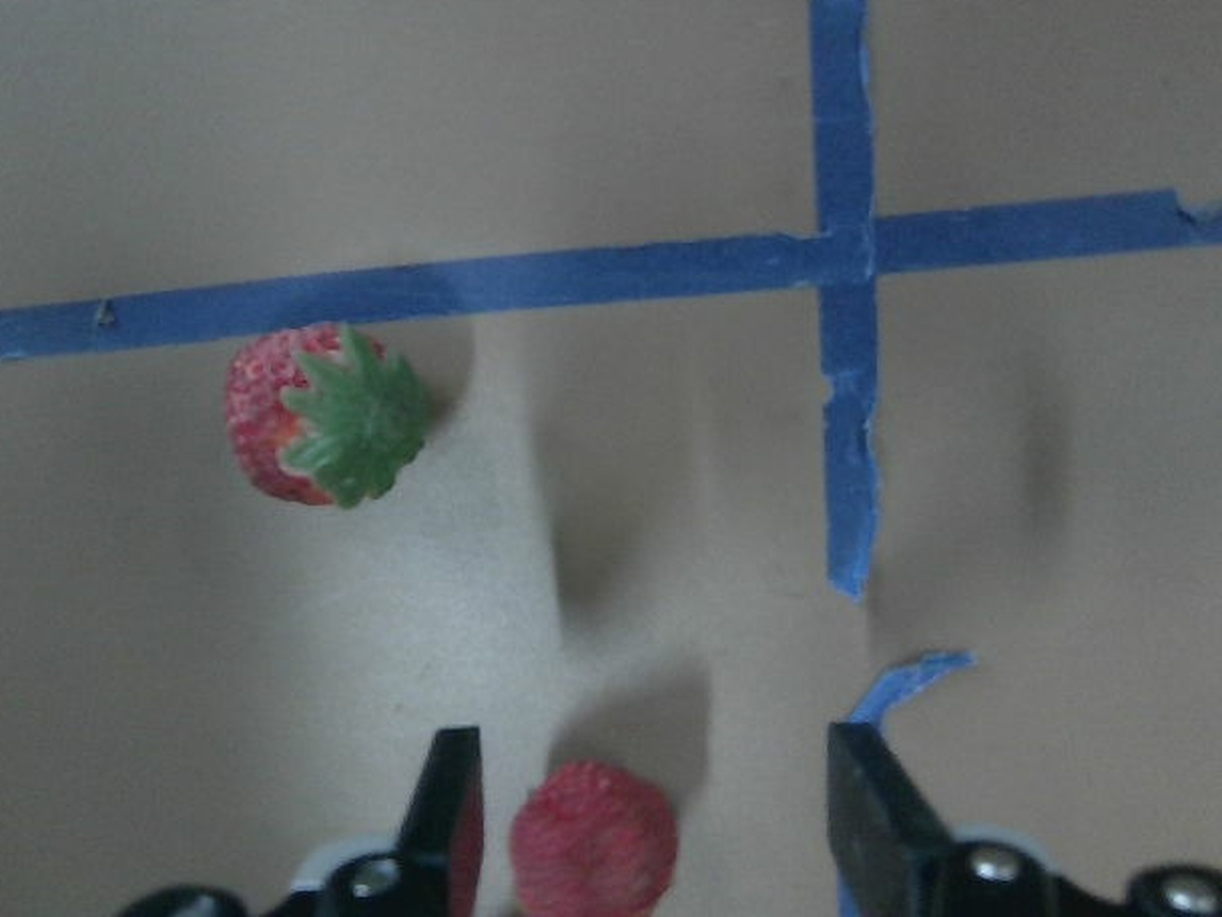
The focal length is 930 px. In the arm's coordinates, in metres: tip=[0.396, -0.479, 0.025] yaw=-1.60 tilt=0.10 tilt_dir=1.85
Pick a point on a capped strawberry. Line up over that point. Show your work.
Capped strawberry: at (326, 418)
Spot straight below the gripper: (656, 719)
Error right in the image: about -0.050 m
Error up in the image: about 0.064 m
Image right, in the arm's axes = (cos(yaw), sin(yaw)) = (cos(-1.60), sin(-1.60)) = (-0.029, -1.000)
Image up, in the arm's axes = (-sin(yaw), cos(yaw)) = (1.000, -0.029)
Move = error right * image right + error up * image up = -0.050 * (-0.029, -1.000) + 0.064 * (1.000, -0.029) = (0.065, 0.048) m
New position = tip + move = (0.396, -0.479) + (0.065, 0.048) = (0.461, -0.431) m
Length of the move = sqrt(0.065^2 + 0.048^2) = 0.081 m
Already lined up (within 0.02 m)? 0.081 >= 0.02, so no
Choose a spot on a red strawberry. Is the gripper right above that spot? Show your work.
Red strawberry: at (592, 837)
Spot straight below the gripper: (656, 719)
Error right in the image: about -0.011 m
Error up in the image: about -0.017 m
Image right, in the arm's axes = (cos(yaw), sin(yaw)) = (cos(-1.60), sin(-1.60)) = (-0.029, -1.000)
Image up, in the arm's axes = (-sin(yaw), cos(yaw)) = (1.000, -0.029)
Move = error right * image right + error up * image up = -0.011 * (-0.029, -1.000) + (-0.017) * (1.000, -0.029) = (-0.017, 0.011) m
New position = tip + move = (0.396, -0.479) + (-0.017, 0.011) = (0.379, -0.468) m
Length of the move = sqrt((-0.017)^2 + 0.011^2) = 0.02025 m
Lined up (within 0.02 m)? 0.02025 >= 0.02, so no
